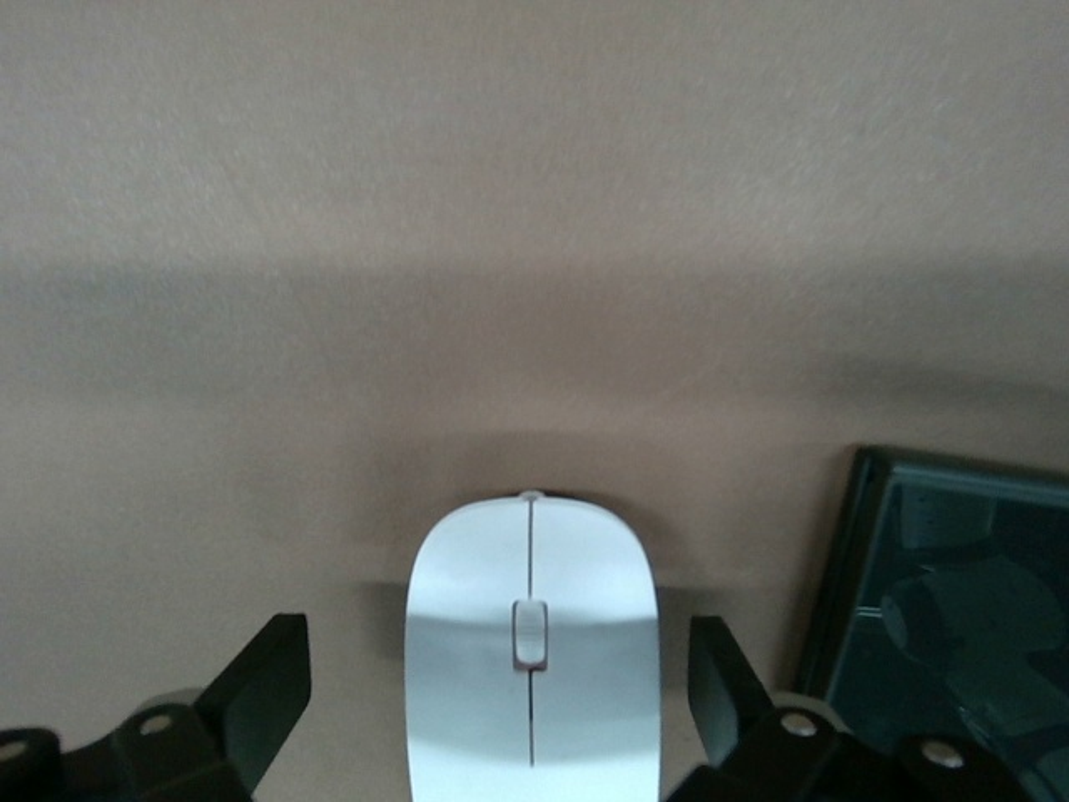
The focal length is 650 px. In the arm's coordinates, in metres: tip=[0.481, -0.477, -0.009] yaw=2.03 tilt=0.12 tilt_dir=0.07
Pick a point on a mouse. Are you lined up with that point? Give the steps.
Mouse: at (531, 647)
Where the gripper would land: (499, 653)
Offset right in the picture: about 0.011 m
Offset up in the picture: about 0.017 m
Picture right, in the arm's axes = (cos(yaw), sin(yaw)) = (cos(2.03), sin(2.03)) = (-0.443, 0.896)
Picture up, in the arm's axes = (-sin(yaw), cos(yaw)) = (-0.896, -0.443)
Move = offset right * picture right + offset up * picture up = 0.011 * (-0.443, 0.896) + 0.017 * (-0.896, -0.443) = (-0.020, 0.002) m
Goal = tip + move = (0.481, -0.477) + (-0.020, 0.002) = (0.461, -0.475) m
Distance to move = sqrt((-0.020)^2 + 0.002^2) = 0.02010 m
Lined up (within 0.02 m)? 0.02010 >= 0.02, so no
